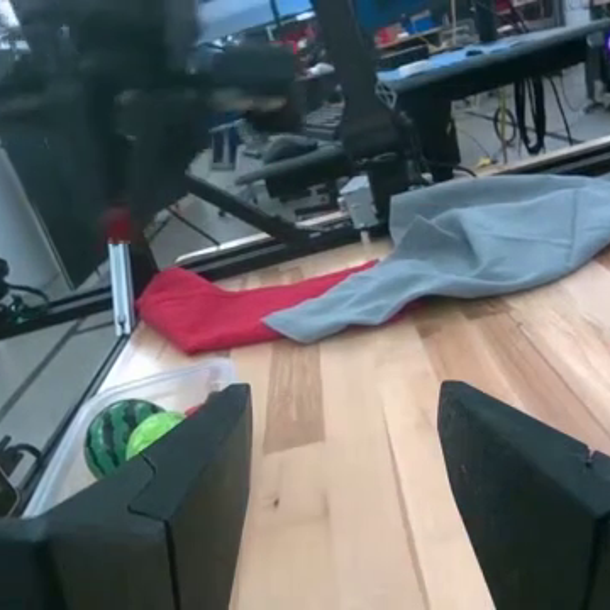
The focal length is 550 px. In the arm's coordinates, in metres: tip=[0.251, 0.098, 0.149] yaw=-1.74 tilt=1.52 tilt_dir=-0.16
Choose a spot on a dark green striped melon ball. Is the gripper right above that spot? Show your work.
Dark green striped melon ball: at (126, 414)
Spot straight below the gripper: below the picture
Offset right in the picture ≈ -0.154 m
Offset up in the picture ≈ 0.212 m
Picture right, in the arm's axes = (cos(yaw), sin(yaw)) = (cos(-1.74), sin(-1.74)) = (-0.168, -0.986)
Picture up, in the arm's axes = (-sin(yaw), cos(yaw)) = (0.986, -0.168)
Move = offset right × picture right + offset up × picture up = -0.154 × (-0.168, -0.986) + 0.212 × (0.986, -0.168) = (0.235, 0.116) m
New position = tip + move = (0.251, 0.098) + (0.235, 0.116) = (0.486, 0.214) m
Length of the move = √(0.235² + 0.116²) = 0.262 m
Lined up (within 0.02 m)? 0.262 ≥ 0.02, so no
